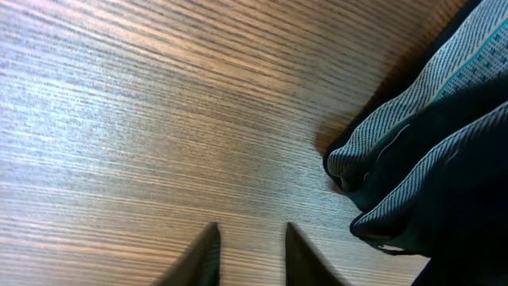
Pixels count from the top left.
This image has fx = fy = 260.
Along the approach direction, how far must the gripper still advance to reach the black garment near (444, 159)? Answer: Approx. 5.5 cm.
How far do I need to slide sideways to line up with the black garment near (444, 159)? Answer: 10.8 cm to the right.
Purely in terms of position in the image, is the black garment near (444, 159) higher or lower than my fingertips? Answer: Higher.
